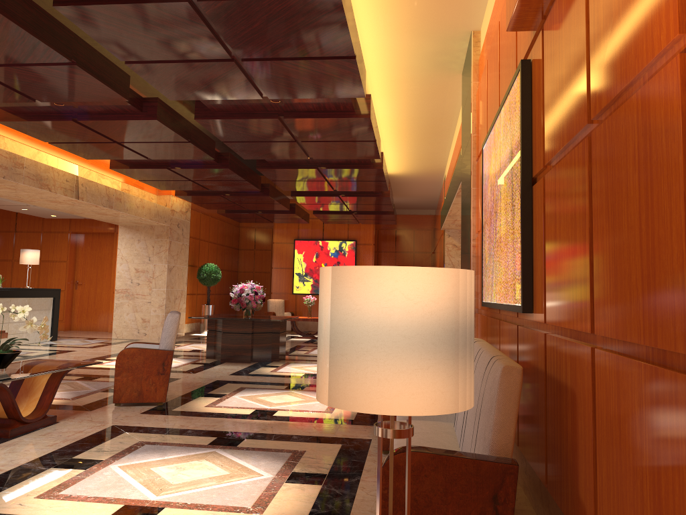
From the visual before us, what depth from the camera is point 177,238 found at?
15.0 m

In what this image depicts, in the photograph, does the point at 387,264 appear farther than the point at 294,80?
Yes

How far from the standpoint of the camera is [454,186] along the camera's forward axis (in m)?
9.17

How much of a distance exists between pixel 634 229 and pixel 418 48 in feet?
19.2

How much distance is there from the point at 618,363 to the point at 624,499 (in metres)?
0.41

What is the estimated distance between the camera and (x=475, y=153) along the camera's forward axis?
6515 mm

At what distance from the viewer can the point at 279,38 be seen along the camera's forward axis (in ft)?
16.0

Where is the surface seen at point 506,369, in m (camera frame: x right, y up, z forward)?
(0.68, -0.57, 2.48)

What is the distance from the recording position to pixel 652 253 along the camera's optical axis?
5.42ft

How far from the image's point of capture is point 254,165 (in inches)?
556

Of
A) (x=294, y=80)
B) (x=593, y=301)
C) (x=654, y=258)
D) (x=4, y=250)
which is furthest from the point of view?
(x=4, y=250)

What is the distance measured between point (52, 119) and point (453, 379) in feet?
25.1

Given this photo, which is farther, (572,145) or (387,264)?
(387,264)

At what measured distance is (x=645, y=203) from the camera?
1.70 meters

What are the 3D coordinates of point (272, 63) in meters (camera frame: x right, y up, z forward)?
(-0.64, 1.55, 5.41)

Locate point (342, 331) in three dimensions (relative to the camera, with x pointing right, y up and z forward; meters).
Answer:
(0.00, -0.19, 1.17)

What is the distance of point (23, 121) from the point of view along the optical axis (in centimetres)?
755

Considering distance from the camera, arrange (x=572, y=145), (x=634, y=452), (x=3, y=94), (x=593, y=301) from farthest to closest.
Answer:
(x=3, y=94) → (x=572, y=145) → (x=593, y=301) → (x=634, y=452)

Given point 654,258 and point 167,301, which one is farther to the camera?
point 167,301

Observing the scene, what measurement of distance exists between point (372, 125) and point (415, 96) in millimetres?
1816

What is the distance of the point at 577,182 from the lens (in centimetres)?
242

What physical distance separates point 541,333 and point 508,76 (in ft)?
6.79

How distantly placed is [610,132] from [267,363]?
8721mm
